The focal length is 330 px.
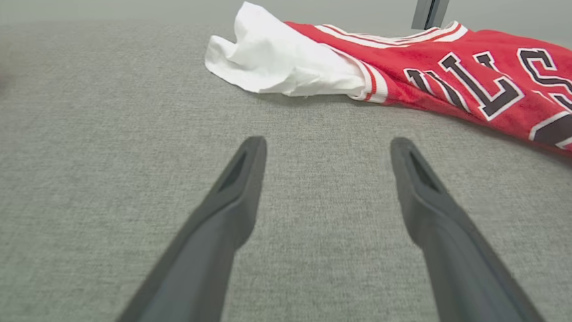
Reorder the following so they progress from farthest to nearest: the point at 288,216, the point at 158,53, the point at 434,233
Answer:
the point at 158,53, the point at 288,216, the point at 434,233

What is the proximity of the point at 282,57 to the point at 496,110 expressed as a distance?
149mm

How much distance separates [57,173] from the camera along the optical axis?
19.6 centimetres

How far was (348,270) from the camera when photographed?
0.149 meters

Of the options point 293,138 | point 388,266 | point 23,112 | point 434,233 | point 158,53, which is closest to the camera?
point 434,233

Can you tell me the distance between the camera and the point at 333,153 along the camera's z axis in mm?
195

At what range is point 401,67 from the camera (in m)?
0.224

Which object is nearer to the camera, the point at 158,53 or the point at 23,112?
the point at 23,112

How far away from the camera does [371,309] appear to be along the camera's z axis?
5.45 inches

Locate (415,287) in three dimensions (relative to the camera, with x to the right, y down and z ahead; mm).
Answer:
(57, 55, 142)

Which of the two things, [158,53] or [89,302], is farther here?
[158,53]

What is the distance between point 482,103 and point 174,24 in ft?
1.032

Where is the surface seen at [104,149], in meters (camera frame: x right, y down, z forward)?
(-0.105, -0.007, 0.207)

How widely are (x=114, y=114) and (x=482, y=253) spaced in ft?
0.763

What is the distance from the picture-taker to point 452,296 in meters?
0.061

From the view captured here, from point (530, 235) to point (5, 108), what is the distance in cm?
33.5

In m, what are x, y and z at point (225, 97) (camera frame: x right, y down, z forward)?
(-0.043, -0.046, 0.241)

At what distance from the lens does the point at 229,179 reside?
0.297 ft

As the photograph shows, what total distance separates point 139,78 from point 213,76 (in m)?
0.055

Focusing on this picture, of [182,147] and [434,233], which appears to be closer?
[434,233]

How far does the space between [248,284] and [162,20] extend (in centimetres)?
32.3

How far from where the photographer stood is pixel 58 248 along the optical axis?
0.541 ft

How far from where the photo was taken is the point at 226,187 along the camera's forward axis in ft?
0.287
